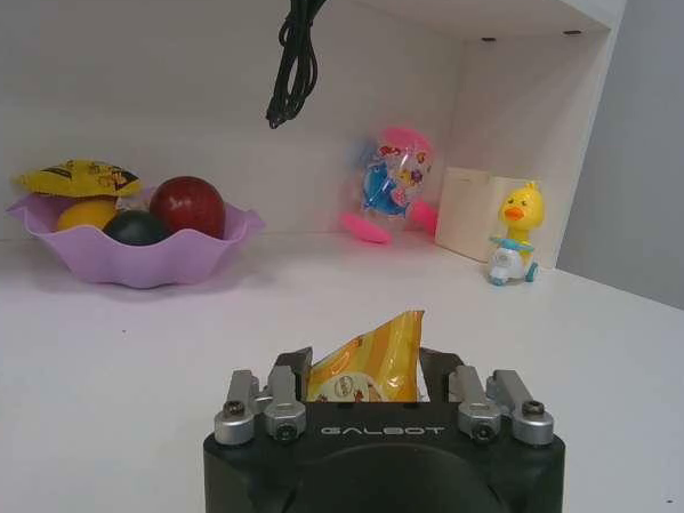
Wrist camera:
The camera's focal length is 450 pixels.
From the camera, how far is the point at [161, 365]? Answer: Close to 27.6 centimetres.
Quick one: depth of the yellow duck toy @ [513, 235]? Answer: 55.1 centimetres.
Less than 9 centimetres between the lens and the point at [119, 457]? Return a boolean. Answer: False
